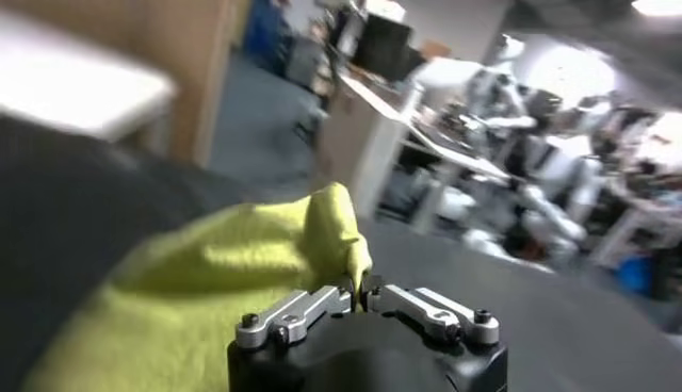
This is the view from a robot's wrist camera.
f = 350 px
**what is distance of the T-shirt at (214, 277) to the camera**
That's 32.5 centimeters.

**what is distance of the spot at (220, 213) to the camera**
That's 49.4 centimeters.

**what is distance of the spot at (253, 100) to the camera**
That's 418.6 centimeters.

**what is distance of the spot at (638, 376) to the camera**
That's 53.6 centimeters.

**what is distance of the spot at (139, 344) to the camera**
That's 28.3 centimeters.

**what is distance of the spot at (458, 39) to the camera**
That's 757.3 centimeters.

